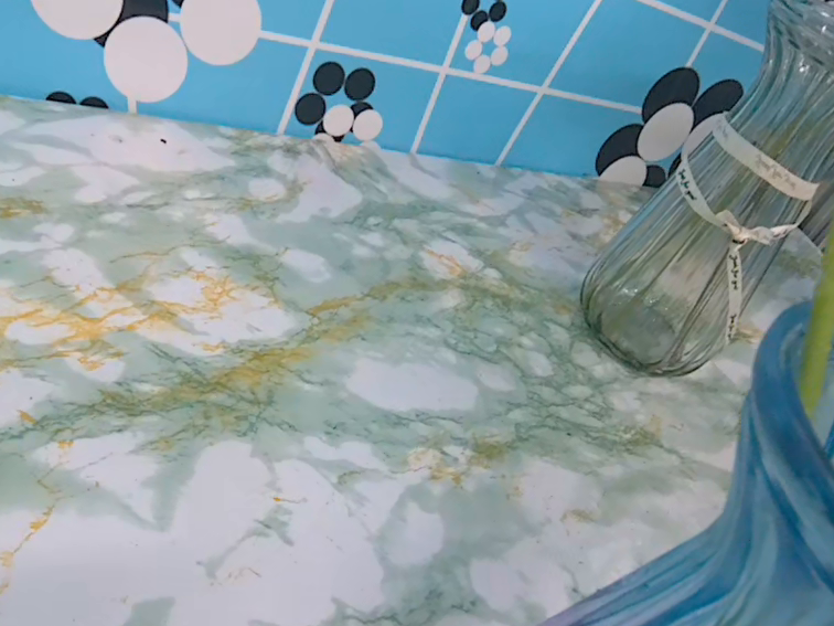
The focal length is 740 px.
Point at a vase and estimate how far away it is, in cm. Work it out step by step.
Position in the image: (679, 269)
Edge pixels: (683, 150), (796, 227)
Apparent size = √((796 - 683)² + (227 - 150)²) = 137 px
Real size ≈ 8.0 cm
Distance from the camera = focal length · real size / apparent size = 740 · 8.0 / 137 = 43.2 cm
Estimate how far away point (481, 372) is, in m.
0.469
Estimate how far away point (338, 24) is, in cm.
53.5
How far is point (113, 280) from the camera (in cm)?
41.5
